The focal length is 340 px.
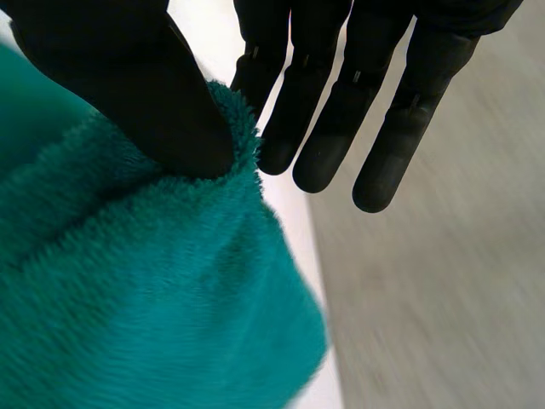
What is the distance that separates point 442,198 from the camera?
25.36 inches

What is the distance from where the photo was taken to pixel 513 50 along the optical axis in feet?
2.220

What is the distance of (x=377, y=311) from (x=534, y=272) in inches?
10.32

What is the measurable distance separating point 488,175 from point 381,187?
612mm

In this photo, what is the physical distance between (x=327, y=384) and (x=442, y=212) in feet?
1.232

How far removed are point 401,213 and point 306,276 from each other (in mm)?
233

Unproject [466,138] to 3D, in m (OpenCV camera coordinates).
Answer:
(0.390, -0.126, 0.661)

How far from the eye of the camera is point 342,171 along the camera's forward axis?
753 mm

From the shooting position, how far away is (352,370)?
0.614 meters

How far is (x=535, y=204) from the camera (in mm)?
575

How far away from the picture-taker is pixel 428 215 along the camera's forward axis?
64.4cm

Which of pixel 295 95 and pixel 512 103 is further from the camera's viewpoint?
pixel 512 103

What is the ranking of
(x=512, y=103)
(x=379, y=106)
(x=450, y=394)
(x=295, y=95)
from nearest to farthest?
(x=295, y=95) < (x=450, y=394) < (x=512, y=103) < (x=379, y=106)

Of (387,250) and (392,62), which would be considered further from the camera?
(392,62)

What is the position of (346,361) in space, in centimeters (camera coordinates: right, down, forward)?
(14.3, 29.9, 62.3)

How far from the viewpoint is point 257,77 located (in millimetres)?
148

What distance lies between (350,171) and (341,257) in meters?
0.192

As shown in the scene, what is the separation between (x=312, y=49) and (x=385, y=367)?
1.990ft

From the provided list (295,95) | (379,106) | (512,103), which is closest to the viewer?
(295,95)

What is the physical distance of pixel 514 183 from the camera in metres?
0.599

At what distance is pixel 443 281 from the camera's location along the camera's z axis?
1.960 ft

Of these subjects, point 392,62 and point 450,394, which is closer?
point 450,394

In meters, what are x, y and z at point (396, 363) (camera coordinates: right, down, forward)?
(0.224, 0.285, 0.587)
